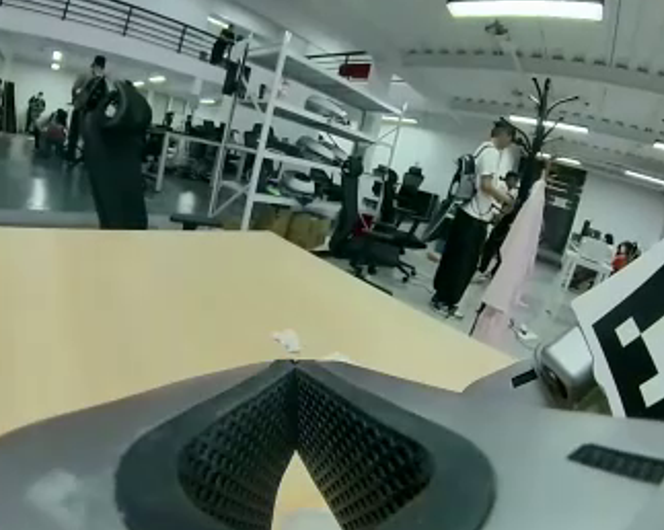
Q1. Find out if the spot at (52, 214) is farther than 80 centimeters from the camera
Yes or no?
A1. Yes.

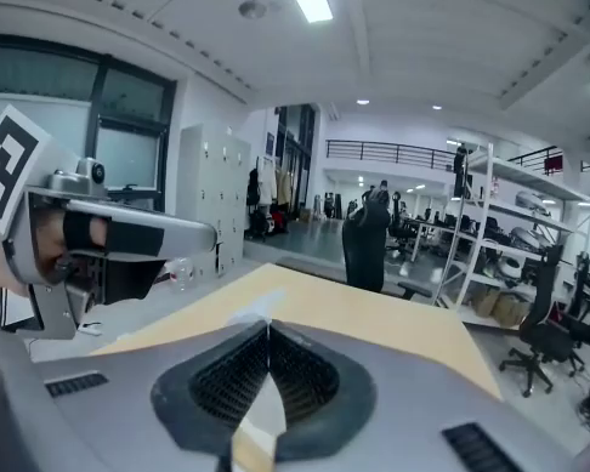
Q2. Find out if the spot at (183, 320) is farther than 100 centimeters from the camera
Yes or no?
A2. No.

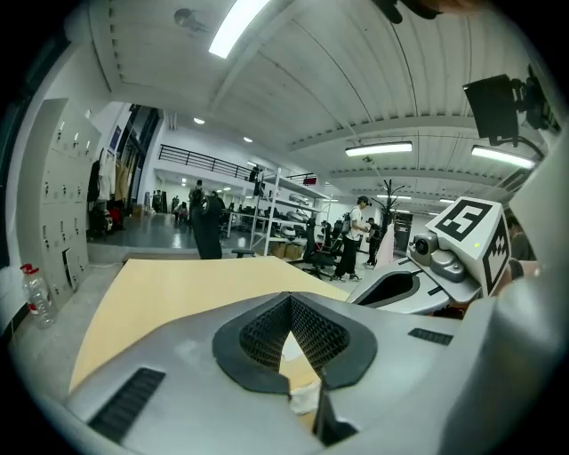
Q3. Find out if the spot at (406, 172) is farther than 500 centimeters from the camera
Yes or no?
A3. No.

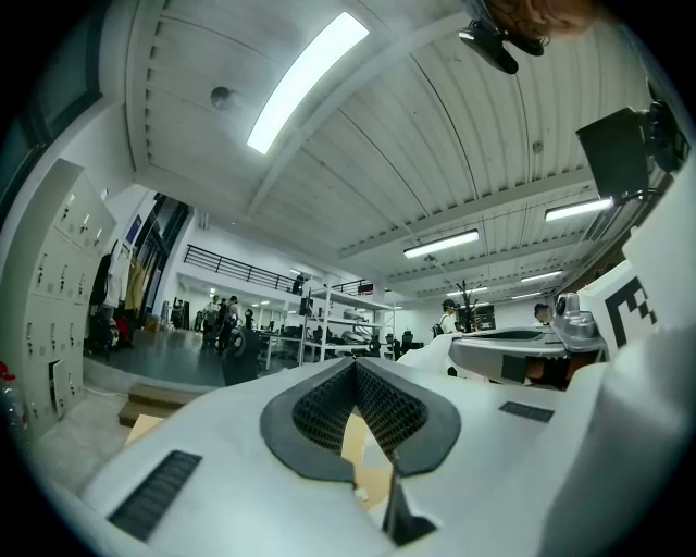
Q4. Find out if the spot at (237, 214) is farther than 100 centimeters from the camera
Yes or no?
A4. Yes.

